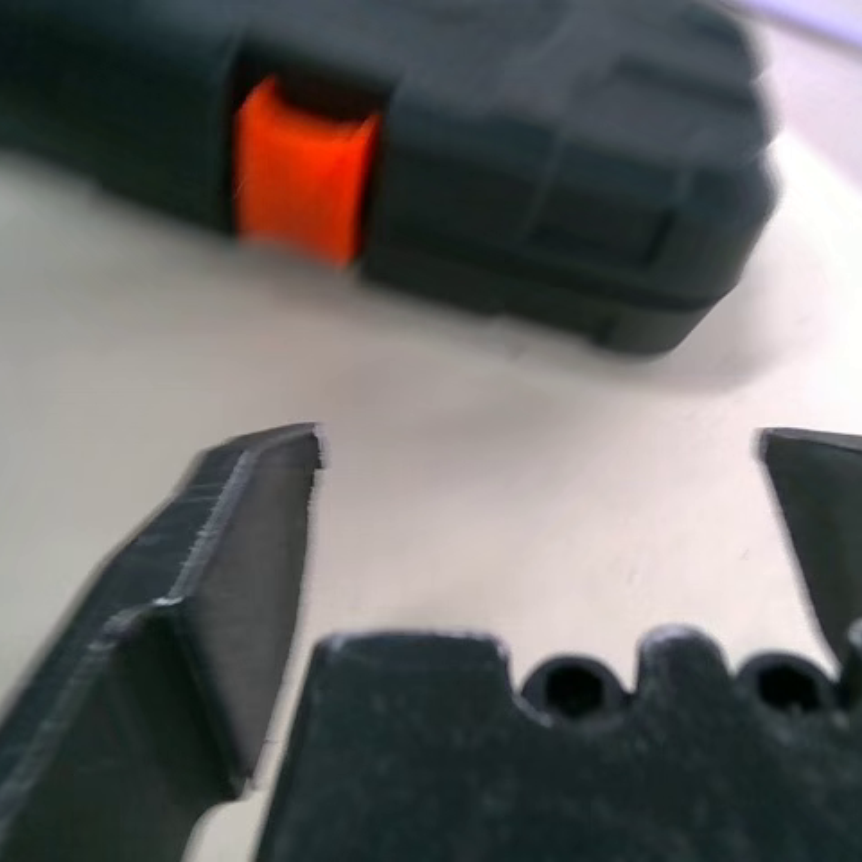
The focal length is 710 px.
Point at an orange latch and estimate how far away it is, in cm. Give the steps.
Location: (299, 162)
Edge pixels: (235, 162), (366, 181)
Span in the image = √((366 − 235)² + (181 − 162)²) = 132 px
True span ≈ 3.2 cm
Depth = focal length × true span / span in the image = 710 × 3.2 / 132 = 17.2 cm
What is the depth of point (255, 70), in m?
0.156
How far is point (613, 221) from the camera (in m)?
0.172
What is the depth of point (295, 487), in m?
0.090
